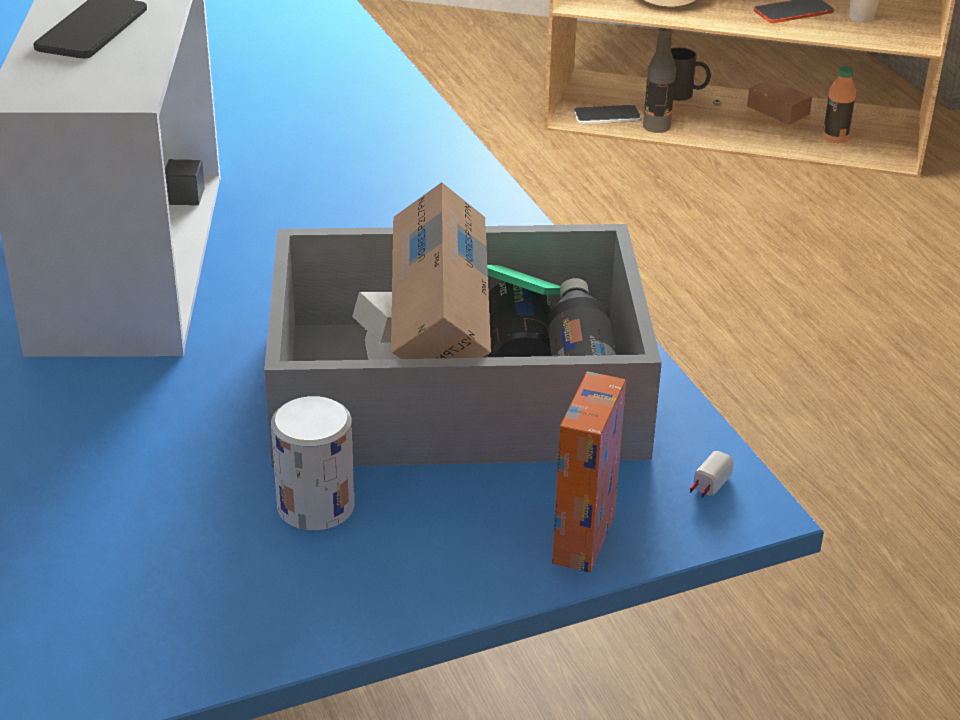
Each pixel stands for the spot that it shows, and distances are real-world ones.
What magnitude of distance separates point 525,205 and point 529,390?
519mm

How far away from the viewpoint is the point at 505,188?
206.6cm

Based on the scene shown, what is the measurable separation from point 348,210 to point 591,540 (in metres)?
0.70

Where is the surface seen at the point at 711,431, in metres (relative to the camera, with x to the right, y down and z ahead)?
(0.238, 0.074, 1.662)

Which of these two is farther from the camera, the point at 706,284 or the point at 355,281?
the point at 706,284

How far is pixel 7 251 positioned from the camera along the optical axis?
5.485 feet

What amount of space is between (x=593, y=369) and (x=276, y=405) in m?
0.31

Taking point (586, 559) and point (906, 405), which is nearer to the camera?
point (586, 559)

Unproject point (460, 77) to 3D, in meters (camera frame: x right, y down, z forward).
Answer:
(-0.045, -0.649, 3.710)

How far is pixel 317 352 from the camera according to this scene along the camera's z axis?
1759mm

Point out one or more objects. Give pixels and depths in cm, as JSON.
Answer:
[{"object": "charger", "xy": [713, 473], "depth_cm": 156.4}, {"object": "box", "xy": [440, 279], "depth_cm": 156.5}]

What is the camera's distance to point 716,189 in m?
3.31

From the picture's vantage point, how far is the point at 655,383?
61.70 inches

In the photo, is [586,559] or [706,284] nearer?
[586,559]

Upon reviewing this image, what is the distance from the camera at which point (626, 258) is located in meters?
1.71

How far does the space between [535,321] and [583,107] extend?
6.410 feet

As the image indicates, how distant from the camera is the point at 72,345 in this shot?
1.74 m

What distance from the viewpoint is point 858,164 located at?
11.115ft
